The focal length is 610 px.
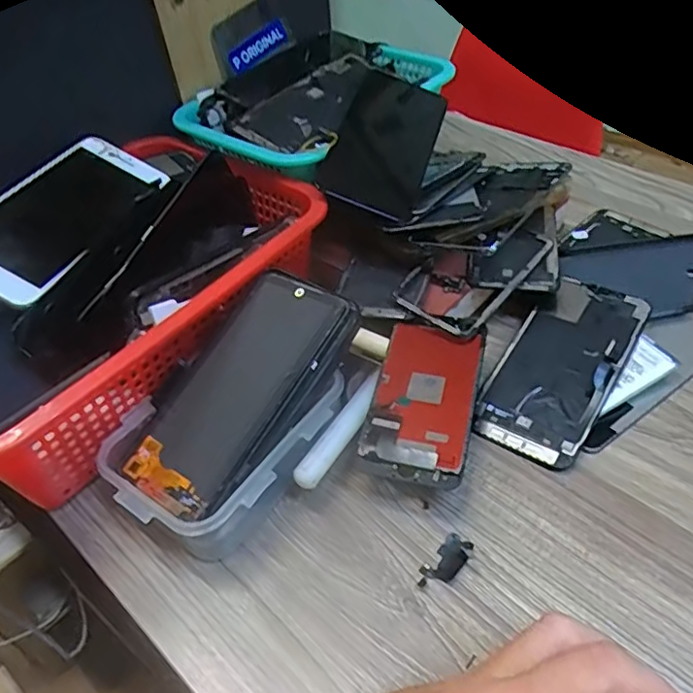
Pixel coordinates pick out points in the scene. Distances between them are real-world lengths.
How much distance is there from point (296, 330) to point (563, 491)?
187 mm

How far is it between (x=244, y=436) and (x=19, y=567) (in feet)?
2.23

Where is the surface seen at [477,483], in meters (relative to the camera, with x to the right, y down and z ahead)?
(0.080, 0.084, 0.374)

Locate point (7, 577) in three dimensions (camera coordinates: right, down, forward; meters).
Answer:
(-0.459, 0.313, 0.823)

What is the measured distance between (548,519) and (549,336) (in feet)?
0.46

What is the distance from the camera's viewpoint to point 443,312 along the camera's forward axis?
43.7 centimetres

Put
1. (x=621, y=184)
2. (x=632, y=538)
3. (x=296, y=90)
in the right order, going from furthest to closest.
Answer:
(x=621, y=184) → (x=296, y=90) → (x=632, y=538)

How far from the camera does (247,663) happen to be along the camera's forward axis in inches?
12.41

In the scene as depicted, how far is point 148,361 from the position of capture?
0.36 m

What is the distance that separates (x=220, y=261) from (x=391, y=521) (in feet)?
0.65

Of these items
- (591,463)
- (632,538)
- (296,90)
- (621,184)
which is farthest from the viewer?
(621,184)

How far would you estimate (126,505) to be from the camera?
0.33 meters

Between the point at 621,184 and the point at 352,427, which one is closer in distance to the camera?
the point at 352,427

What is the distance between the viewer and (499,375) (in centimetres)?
42.3

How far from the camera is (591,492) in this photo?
1.194 feet

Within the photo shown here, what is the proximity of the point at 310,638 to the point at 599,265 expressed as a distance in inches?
14.00

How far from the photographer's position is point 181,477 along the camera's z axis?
0.34 metres

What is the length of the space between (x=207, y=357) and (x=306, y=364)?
2.68 inches

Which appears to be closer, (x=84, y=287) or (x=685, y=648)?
(x=685, y=648)

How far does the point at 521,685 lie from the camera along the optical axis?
232 mm

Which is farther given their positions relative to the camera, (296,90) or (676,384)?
(296,90)

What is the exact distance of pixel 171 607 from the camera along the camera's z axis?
336mm

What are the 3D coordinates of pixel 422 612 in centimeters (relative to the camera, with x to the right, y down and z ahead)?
(4.1, 14.2, 32.3)
